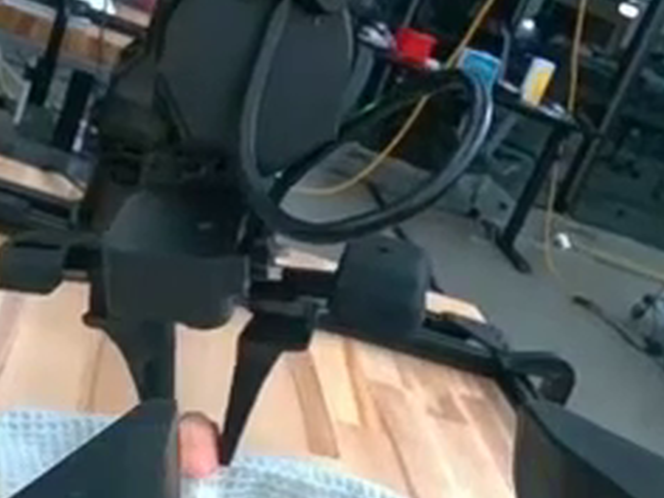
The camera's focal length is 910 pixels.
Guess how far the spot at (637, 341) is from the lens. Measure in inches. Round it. About 171 in.
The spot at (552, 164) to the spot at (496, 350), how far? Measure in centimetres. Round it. Straight line: 399 cm.
